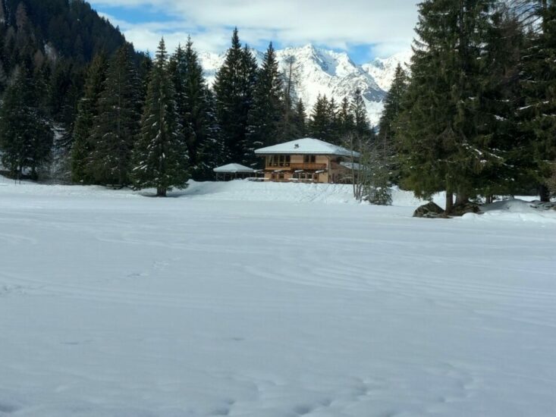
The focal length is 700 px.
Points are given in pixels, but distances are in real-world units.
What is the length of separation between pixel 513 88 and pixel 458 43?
330 centimetres

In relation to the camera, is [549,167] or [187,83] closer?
[549,167]

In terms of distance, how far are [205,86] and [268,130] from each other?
737 cm

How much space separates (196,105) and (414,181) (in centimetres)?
3177

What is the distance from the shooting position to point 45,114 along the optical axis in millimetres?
71015

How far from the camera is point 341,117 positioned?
77.5 metres

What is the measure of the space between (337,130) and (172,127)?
29139 mm

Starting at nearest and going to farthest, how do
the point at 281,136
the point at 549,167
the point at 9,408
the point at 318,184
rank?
1. the point at 9,408
2. the point at 549,167
3. the point at 318,184
4. the point at 281,136

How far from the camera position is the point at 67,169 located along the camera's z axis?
56.6 m

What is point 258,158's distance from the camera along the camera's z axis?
6416 centimetres

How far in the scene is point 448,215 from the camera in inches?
1051

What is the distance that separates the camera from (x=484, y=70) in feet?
88.1

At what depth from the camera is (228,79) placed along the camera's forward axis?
2511 inches

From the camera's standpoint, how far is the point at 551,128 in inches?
1042

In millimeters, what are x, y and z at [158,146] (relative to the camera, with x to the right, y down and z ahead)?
(-7986, -4139, 46768)

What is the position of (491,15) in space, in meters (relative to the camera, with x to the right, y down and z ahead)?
(8.15, -7.37, 26.90)

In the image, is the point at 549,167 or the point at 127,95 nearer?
the point at 549,167

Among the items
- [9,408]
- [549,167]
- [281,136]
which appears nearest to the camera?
[9,408]

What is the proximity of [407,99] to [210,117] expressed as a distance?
31.5m

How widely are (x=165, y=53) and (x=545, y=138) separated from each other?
3281 centimetres

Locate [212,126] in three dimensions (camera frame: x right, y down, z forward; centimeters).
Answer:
(-547, -687, 5844)

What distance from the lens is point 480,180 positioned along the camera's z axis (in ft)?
87.9

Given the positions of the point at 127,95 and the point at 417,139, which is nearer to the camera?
the point at 417,139
